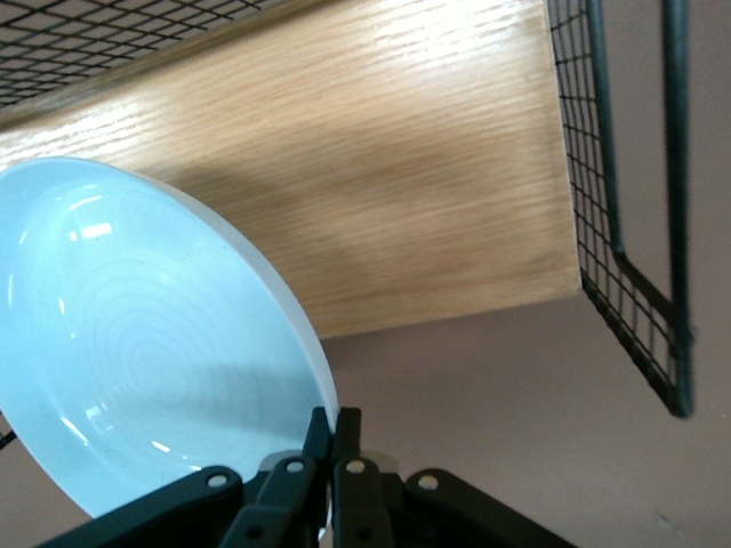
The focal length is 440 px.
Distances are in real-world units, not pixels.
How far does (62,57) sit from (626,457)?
1.782 feet

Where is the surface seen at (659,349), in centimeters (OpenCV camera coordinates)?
(23.4, 6.0, 35.2)

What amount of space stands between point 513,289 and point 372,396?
0.267 m

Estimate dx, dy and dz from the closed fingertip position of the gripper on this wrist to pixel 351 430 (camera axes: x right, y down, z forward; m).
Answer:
(0.005, -0.010, -0.024)

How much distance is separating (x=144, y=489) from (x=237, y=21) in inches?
8.24

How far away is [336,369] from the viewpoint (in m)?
0.439

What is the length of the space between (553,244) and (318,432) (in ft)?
0.440

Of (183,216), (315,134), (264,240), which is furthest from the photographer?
(264,240)

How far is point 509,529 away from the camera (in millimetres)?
94

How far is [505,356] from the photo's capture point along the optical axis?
0.404m

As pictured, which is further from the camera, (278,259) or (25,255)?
(278,259)

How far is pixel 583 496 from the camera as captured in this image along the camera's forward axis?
1.474 feet

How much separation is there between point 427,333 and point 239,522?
1.073ft

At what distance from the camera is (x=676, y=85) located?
0.368ft

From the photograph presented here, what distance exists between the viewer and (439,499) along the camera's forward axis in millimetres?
103

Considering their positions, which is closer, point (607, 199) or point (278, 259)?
point (607, 199)

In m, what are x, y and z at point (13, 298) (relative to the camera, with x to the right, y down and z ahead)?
(-0.147, 0.009, 0.182)

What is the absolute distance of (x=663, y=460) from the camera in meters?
0.417

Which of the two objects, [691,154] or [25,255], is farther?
[691,154]

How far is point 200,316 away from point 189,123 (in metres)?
0.099

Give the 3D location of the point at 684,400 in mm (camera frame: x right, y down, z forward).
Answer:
(94, 37, 130)

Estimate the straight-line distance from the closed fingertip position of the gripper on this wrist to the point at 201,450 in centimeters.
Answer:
6.8

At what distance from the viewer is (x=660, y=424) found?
403mm

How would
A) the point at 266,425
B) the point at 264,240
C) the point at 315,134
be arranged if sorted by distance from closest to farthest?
the point at 266,425, the point at 315,134, the point at 264,240

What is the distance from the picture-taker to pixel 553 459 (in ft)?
1.438

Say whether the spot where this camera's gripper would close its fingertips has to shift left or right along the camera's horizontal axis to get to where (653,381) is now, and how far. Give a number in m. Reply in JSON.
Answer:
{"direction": "right", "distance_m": 0.105}

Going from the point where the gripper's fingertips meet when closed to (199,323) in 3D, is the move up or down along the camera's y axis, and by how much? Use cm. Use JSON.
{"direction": "up", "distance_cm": 4.2}
